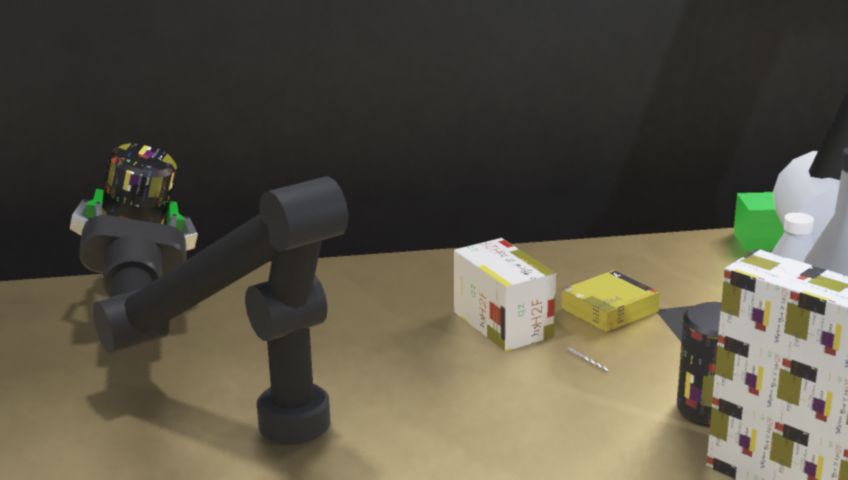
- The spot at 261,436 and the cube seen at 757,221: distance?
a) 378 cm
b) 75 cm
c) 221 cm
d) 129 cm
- b)
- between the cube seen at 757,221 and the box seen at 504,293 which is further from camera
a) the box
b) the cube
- b)
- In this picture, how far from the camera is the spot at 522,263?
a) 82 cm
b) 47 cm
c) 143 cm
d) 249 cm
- c)
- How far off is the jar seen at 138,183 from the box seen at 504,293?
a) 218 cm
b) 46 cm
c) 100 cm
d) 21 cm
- b)
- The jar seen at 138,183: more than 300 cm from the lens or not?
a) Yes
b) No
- b)
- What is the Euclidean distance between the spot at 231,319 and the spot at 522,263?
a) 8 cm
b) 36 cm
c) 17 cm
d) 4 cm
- b)
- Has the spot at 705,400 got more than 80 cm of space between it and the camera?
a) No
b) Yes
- b)
